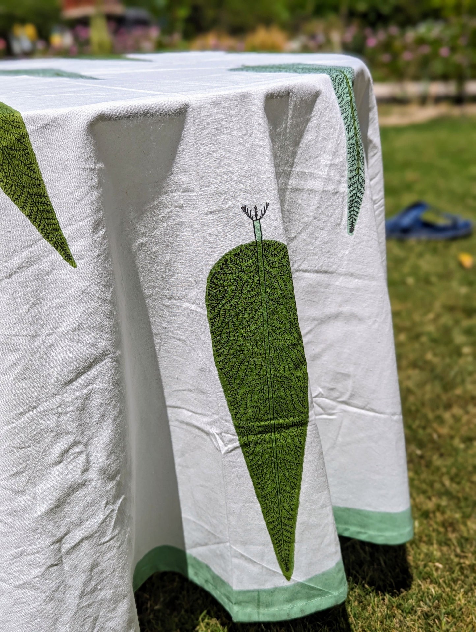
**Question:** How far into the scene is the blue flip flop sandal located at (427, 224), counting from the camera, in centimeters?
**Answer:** 259.9 centimeters

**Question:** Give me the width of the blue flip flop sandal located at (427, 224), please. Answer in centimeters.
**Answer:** 10.2 centimeters

